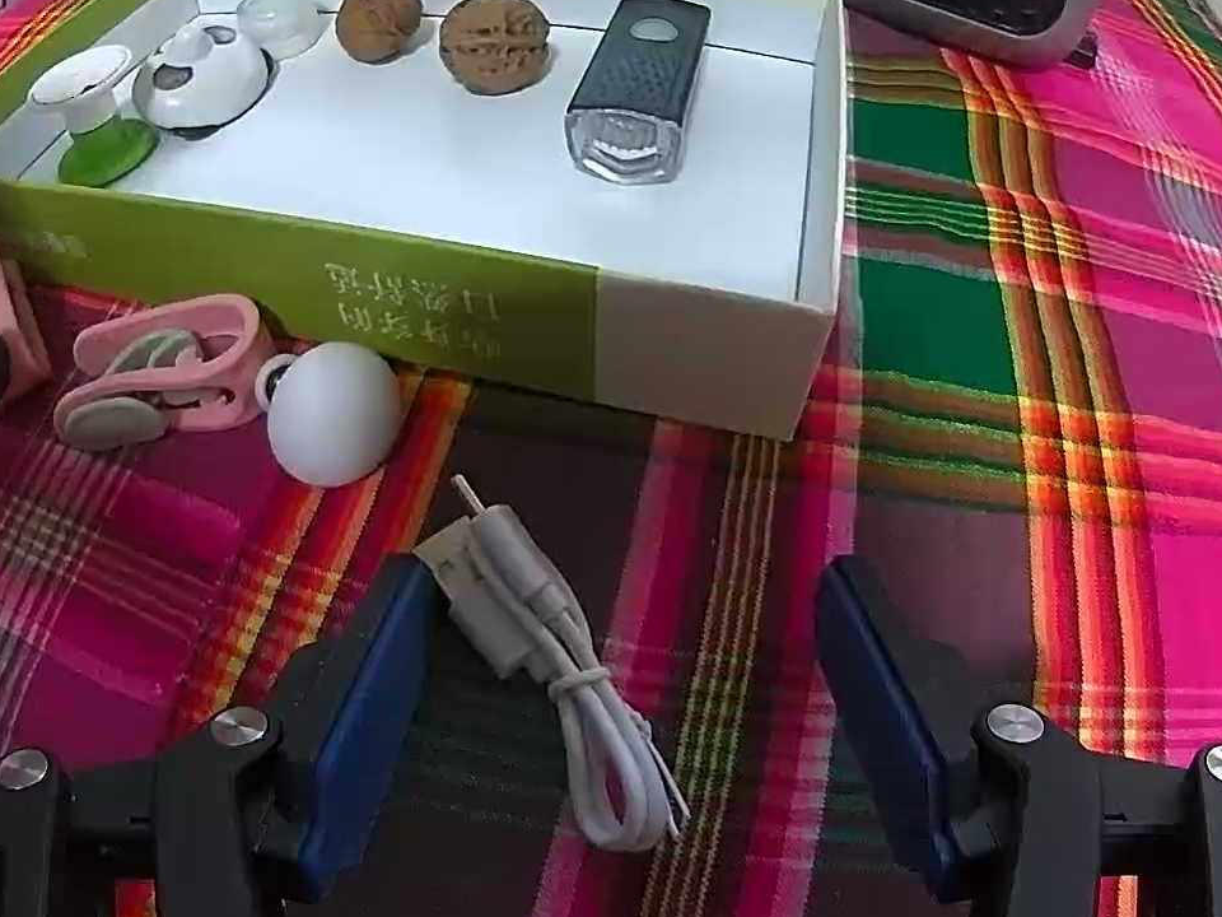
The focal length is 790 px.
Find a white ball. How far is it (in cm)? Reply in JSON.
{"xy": [334, 410], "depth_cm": 12.2}
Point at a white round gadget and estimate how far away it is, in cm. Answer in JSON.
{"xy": [203, 79], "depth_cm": 19.4}
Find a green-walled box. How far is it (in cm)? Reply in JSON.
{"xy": [420, 289], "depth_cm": 13.1}
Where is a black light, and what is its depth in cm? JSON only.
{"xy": [640, 89], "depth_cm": 17.6}
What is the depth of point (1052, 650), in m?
0.119
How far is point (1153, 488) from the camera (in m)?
0.139
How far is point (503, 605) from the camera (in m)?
0.116
